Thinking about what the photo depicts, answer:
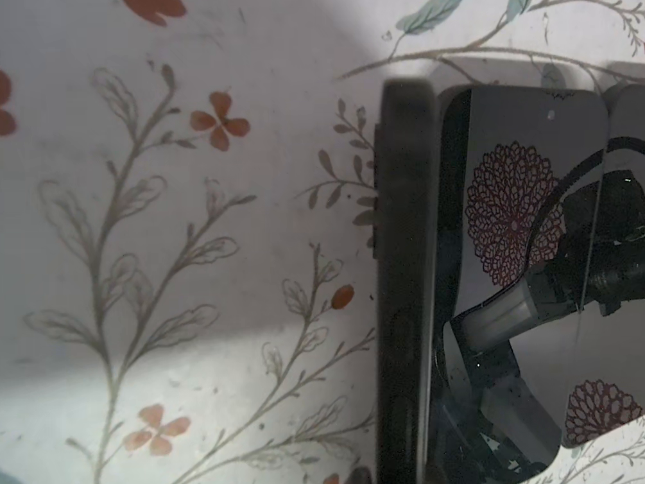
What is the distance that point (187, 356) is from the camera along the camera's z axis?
0.119 m

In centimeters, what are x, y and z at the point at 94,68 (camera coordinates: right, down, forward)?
(-4.6, -3.4, 10.0)

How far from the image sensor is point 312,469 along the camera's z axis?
0.141 metres

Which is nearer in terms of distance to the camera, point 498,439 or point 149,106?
point 149,106

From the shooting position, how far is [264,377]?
0.128 m

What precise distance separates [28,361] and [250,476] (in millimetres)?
64

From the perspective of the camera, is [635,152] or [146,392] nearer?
[146,392]

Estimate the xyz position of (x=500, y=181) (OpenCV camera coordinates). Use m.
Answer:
(0.056, -0.018, 0.128)

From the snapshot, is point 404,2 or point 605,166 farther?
point 605,166

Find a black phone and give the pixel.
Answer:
[405,276]

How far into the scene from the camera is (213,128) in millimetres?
109

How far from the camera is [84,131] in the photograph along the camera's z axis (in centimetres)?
10.2

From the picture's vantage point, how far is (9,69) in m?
0.096

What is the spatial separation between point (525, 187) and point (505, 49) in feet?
0.136

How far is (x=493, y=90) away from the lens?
0.394 ft

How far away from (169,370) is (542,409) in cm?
14.0

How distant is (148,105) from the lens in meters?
0.104

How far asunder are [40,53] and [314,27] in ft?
0.186
